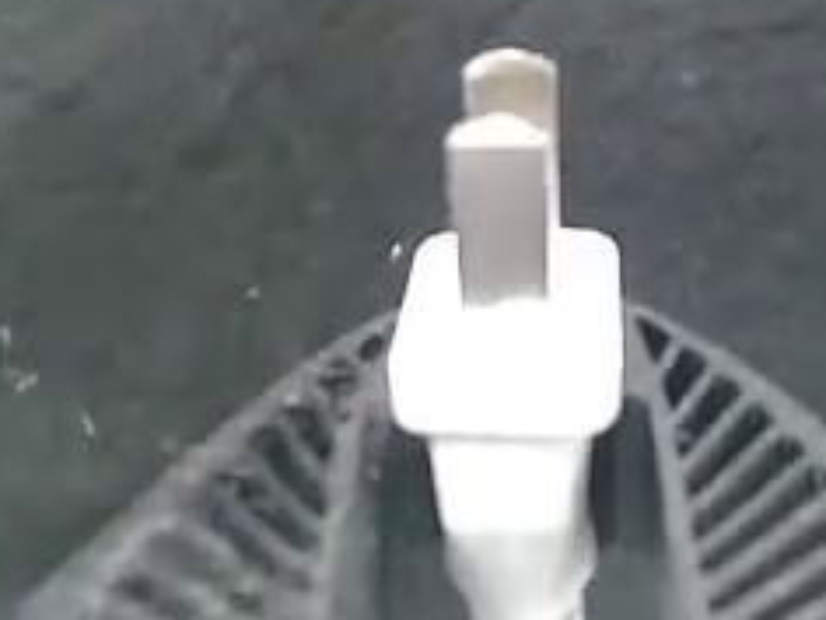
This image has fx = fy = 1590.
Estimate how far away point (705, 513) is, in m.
0.10
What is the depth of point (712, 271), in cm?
19.1
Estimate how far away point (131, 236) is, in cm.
18.8
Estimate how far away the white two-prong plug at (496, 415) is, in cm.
11.4
